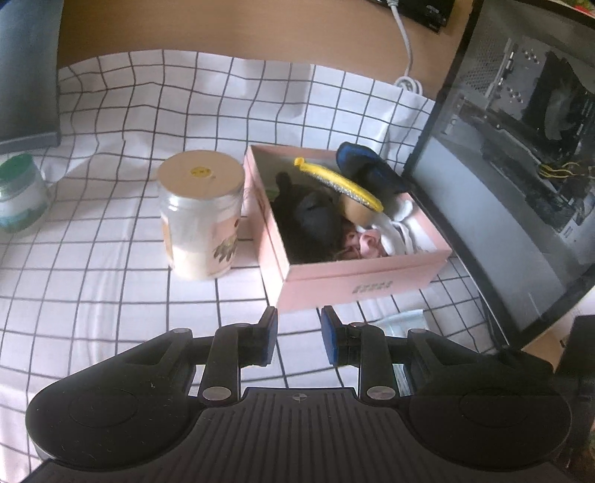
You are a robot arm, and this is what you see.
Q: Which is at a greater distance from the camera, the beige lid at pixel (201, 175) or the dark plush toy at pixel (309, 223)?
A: The dark plush toy.
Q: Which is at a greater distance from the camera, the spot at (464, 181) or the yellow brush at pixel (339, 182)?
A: The spot at (464, 181).
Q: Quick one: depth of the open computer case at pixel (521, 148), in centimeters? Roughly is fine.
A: 27 centimeters.
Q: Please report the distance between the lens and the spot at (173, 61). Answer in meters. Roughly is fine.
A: 0.30 meters.
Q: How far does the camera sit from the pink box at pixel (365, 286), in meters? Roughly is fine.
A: 0.28 meters.
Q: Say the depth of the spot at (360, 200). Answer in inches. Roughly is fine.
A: 11 inches.
